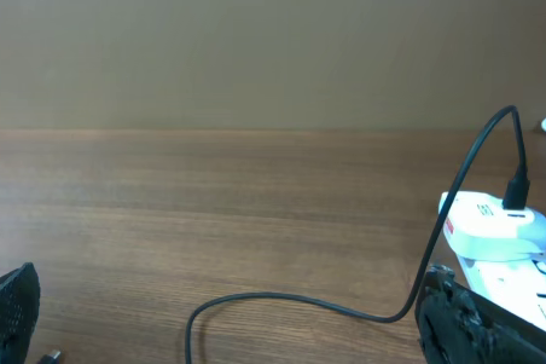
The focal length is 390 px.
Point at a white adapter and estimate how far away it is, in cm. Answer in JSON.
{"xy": [492, 232], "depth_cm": 30.0}
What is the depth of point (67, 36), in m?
0.635
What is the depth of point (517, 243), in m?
0.298
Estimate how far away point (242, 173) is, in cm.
52.0
